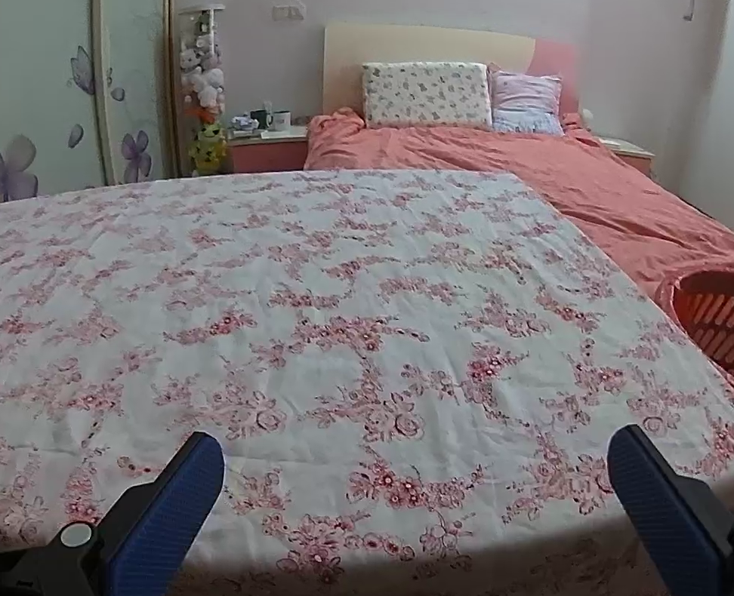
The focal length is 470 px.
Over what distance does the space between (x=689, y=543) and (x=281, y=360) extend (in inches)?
10.41

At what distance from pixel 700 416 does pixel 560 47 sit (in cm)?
277.7

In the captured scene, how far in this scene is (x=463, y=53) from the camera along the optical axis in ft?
7.527

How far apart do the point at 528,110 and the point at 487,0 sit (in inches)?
28.56

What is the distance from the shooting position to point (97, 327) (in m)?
0.328

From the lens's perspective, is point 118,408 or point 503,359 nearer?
point 118,408

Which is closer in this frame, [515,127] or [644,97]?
[515,127]

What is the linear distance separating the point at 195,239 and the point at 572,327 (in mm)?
373

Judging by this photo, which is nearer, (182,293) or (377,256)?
(182,293)

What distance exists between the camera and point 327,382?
28.3 centimetres

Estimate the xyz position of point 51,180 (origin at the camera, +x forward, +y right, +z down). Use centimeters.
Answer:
(131.4, -110.7, -40.2)

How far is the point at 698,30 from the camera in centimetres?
225.8

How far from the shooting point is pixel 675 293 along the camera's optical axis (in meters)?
0.405

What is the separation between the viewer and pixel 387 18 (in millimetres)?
2271

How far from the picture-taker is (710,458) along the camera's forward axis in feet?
0.691

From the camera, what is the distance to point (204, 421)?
0.251 m

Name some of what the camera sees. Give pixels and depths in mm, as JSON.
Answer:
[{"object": "flowered tablecloth", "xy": [268, 324], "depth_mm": 337}]

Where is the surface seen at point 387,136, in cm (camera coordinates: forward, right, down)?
(206.3, 8.5, -74.2)
